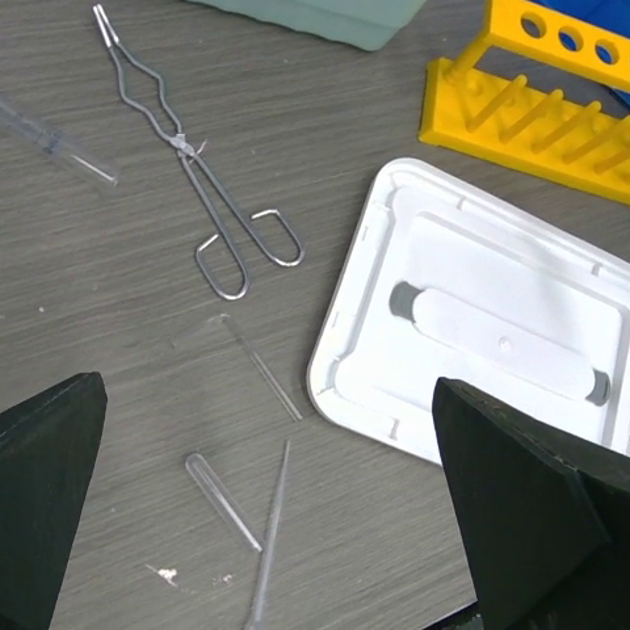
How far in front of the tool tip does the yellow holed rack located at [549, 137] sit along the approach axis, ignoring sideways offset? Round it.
0.34 metres.
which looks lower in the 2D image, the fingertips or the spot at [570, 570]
In the 2D image, the spot at [570, 570] appears lower than the fingertips.
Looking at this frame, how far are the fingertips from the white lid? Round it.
It's 0.37 metres.
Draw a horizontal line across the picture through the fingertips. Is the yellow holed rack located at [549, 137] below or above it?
In the picture, the yellow holed rack located at [549, 137] is above the fingertips.
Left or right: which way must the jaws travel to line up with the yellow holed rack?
Hmm, right.
